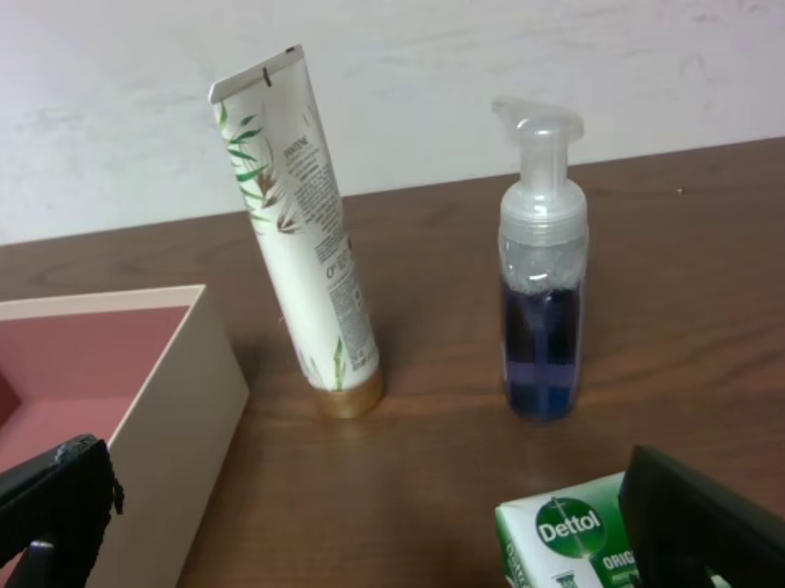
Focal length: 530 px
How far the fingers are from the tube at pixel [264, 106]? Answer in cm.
19.0 cm
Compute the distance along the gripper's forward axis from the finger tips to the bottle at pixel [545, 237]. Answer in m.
0.169 m
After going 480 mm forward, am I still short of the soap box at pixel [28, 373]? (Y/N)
N
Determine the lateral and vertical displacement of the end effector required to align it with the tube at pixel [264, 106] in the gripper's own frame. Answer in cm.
left by 4.4 cm / up by 4.8 cm
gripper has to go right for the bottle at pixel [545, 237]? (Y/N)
Y
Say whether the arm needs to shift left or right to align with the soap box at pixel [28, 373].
left
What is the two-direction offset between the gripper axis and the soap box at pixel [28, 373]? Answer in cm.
left by 24.4 cm / down by 14.3 cm
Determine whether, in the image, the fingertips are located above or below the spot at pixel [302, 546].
above
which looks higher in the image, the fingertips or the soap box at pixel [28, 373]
the soap box at pixel [28, 373]
